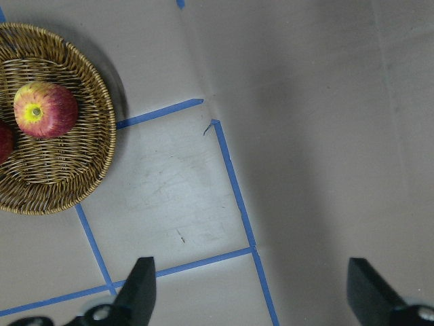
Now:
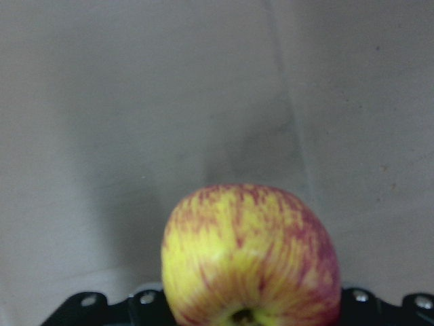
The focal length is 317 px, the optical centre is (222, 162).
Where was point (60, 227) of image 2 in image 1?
[228, 46]
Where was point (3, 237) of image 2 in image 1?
[195, 55]
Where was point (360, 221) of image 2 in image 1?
[394, 33]
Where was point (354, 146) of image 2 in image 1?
out of view
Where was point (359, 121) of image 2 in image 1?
out of view
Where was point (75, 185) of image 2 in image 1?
[238, 20]
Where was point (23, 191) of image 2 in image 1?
[208, 26]
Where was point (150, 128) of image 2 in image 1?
out of view
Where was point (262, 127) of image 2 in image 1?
out of view
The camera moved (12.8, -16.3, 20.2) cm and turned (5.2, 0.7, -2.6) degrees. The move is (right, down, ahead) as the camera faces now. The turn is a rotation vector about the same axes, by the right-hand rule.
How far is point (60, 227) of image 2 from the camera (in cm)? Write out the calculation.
Match in image 1: (228, 46)
Lens distortion: small
Without the rotation = (228, 46) rotated by (-5.2, -0.7, 2.6) degrees = (228, 78)
Shift in x = 228 - 60 = 168 px
Pixels from centre = 228 - 222 = 6 px
Depth = (focal length * move right - pixels from centre * move ahead) / shift = (317 * 12.8 - 6 * 20.2) / 168 = (4057.6 - 121.2) / 168 = 3936.4 / 168 = 23.4 cm
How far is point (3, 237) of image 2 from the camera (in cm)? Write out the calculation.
Match in image 1: (195, 55)
Lens distortion: small
Without the rotation = (195, 55) rotated by (-5.2, -0.7, 2.6) degrees = (196, 85)
Shift in x = 196 - 3 = 193 px
Pixels from centre = 196 - 222 = -26 px
Depth = (focal length * move right - pixels from centre * move ahead) / shift = (317 * 12.8 - (-26) * 20.2) / 193 = (4057.6 - (-525.2)) / 193 = 4582.8 / 193 = 23.7 cm
